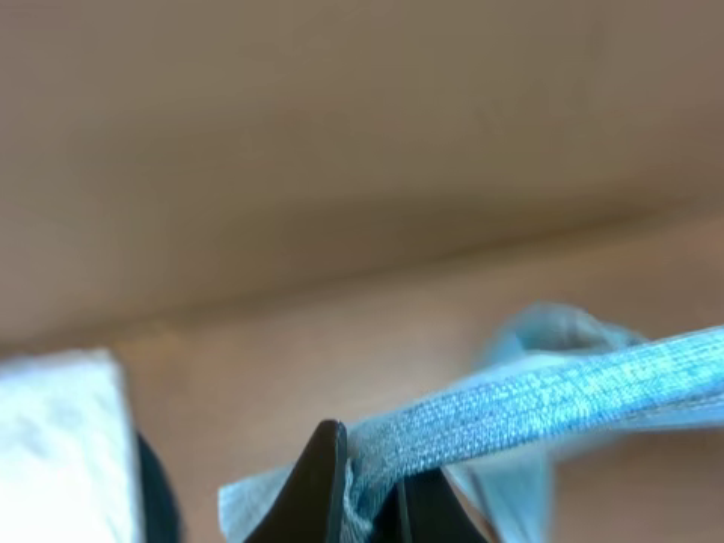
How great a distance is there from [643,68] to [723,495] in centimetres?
45.5

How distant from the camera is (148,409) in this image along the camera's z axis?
1.808 feet

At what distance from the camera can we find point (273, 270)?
0.528m

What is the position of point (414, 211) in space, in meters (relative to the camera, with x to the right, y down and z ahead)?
(0.054, -0.061, 0.506)

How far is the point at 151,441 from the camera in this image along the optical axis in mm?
533

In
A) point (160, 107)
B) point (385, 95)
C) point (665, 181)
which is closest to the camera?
point (160, 107)

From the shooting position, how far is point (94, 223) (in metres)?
0.399

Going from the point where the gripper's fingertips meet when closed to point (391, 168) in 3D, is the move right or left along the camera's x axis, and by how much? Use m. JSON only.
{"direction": "right", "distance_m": 0.025}

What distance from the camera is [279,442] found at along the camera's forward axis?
0.536 m

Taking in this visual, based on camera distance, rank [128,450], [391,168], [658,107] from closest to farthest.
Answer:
[391,168]
[658,107]
[128,450]

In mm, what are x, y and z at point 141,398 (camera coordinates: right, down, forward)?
(-250, 144, 557)

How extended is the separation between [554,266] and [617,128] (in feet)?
0.782

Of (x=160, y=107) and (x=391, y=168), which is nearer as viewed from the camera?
(x=160, y=107)

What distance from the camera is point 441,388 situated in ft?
1.891

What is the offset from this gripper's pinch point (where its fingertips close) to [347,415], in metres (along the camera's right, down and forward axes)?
(-0.017, 0.129, 0.460)

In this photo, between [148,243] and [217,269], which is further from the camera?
[217,269]

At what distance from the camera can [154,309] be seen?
537 millimetres

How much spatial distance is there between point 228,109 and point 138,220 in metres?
0.137

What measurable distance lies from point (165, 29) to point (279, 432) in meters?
0.410

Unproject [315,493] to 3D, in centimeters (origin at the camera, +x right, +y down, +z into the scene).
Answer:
(-0.6, 3.0, 6.6)

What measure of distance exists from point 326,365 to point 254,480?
14.8 centimetres

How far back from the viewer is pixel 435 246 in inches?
22.74

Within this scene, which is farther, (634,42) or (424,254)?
(424,254)

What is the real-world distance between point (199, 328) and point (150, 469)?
16.4cm

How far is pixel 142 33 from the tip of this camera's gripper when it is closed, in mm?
282

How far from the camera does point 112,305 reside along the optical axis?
507 millimetres

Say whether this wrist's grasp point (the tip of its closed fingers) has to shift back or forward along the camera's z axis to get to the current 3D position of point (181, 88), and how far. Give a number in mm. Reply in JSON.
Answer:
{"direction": "forward", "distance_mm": 221}
